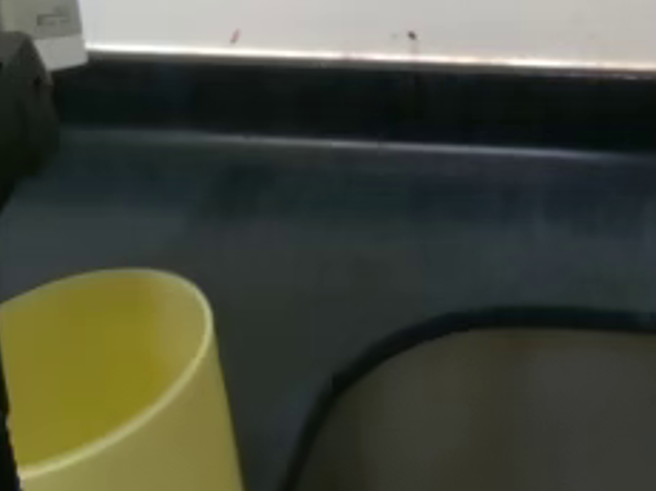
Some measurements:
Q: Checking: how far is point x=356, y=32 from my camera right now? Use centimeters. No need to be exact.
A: 50cm.
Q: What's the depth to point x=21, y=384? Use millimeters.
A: 267mm.
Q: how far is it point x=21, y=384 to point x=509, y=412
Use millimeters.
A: 189mm.
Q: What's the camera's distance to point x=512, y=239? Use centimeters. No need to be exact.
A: 42cm.
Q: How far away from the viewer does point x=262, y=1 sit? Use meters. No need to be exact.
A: 0.50m.
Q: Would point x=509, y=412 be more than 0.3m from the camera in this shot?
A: Yes.
